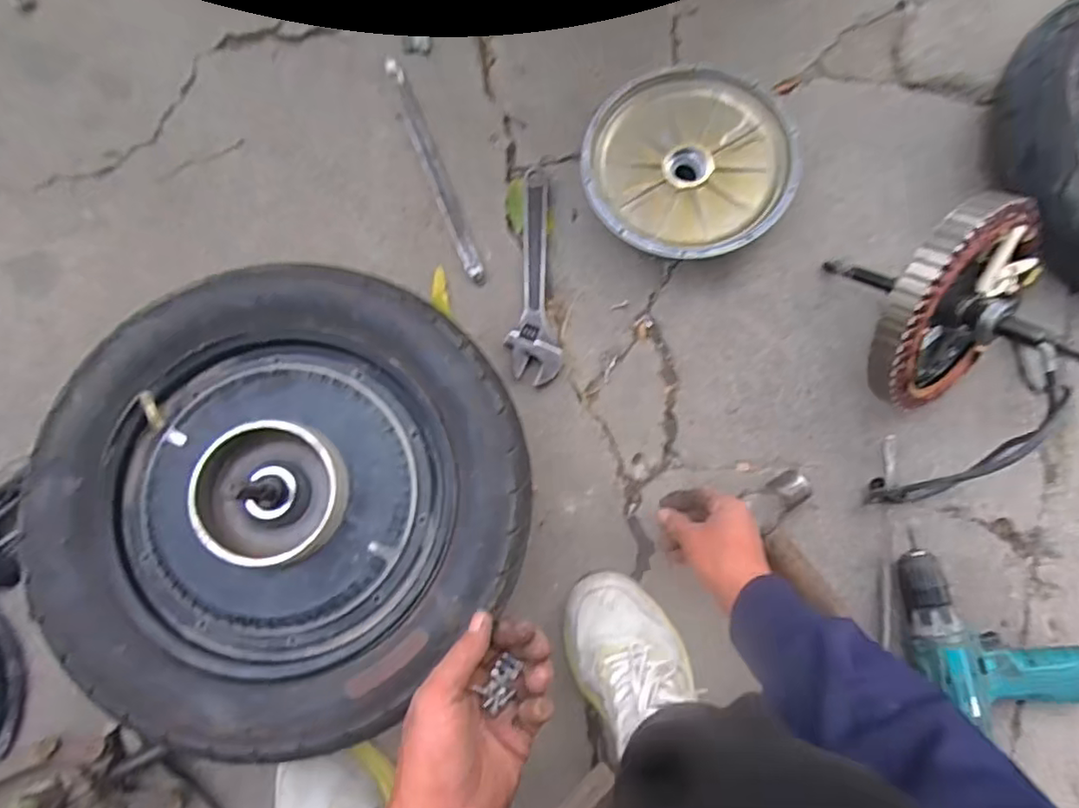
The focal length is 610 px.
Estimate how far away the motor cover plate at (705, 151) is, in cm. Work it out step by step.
Edges: (580, 165), (801, 165)
True size across the line of sight ≈ 24.3 cm
Size in pixels = 801 − 580 = 221 px
Distance = focal length × true size / size in pixels = 610 × 24.3 / 221 = 67.1 cm
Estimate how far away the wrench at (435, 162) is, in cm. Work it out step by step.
Edges: (388, 57), (481, 284)
True size across the line of sight ≈ 27.8 cm
Size in pixels = √((481 − 388)² + (284 − 57)²) = 245 px
Distance = focal length × true size / size in pixels = 610 × 27.8 / 245 = 69.2 cm
